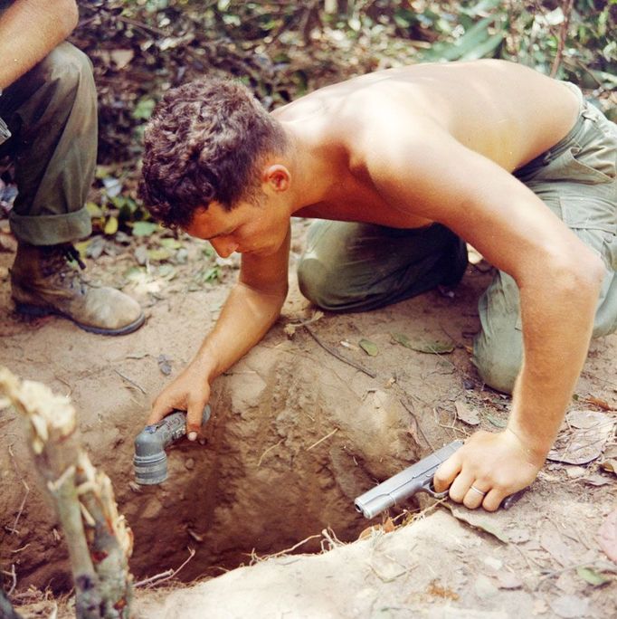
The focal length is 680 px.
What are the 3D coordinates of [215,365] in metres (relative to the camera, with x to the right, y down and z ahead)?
(-0.34, 0.20, 2.51)

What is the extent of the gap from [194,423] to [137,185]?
192 centimetres

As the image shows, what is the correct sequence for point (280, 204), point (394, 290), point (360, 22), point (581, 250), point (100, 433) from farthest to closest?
1. point (360, 22)
2. point (394, 290)
3. point (100, 433)
4. point (280, 204)
5. point (581, 250)

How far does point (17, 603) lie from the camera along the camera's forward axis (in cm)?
209

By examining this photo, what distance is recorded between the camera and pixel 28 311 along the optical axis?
2.94m

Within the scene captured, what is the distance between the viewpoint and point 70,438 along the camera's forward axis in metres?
1.23

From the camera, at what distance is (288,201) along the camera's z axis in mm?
2145

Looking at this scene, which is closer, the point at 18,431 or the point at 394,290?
the point at 18,431

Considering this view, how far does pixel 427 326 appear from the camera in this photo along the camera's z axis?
2.91 metres

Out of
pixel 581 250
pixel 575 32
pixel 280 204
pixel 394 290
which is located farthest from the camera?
pixel 575 32

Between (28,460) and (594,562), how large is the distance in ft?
6.21

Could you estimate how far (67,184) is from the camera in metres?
2.68

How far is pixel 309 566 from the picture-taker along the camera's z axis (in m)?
1.86

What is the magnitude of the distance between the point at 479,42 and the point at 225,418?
2.48m

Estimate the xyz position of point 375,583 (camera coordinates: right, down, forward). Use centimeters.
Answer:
(17, 71, 176)

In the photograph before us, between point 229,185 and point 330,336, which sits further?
point 330,336

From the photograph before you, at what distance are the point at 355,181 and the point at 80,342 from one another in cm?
140

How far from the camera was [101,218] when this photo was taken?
3.58 meters

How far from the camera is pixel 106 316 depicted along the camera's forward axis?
9.44 ft

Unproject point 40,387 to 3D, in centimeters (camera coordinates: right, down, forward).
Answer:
(-49, 14, 124)

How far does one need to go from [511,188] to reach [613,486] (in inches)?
38.4

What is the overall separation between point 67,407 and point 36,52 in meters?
1.69

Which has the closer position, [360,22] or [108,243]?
[108,243]
